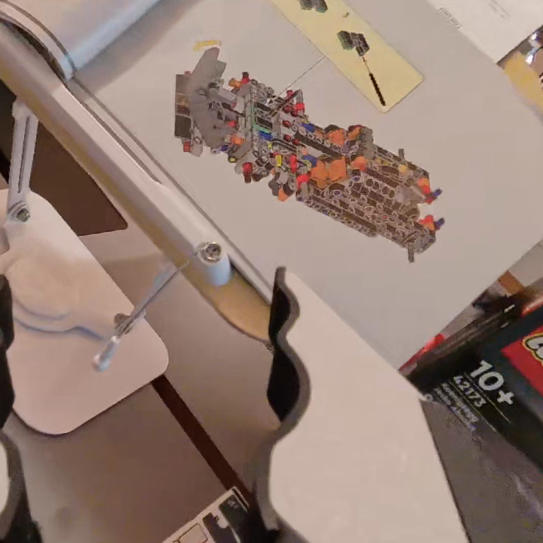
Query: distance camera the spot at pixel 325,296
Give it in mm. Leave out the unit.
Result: 312
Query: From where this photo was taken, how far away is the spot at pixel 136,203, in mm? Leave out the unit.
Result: 299
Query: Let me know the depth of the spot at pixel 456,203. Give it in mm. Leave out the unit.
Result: 342
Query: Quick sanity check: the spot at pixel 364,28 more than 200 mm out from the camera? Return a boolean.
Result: true
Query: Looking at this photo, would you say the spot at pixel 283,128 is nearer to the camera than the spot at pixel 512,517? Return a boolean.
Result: false
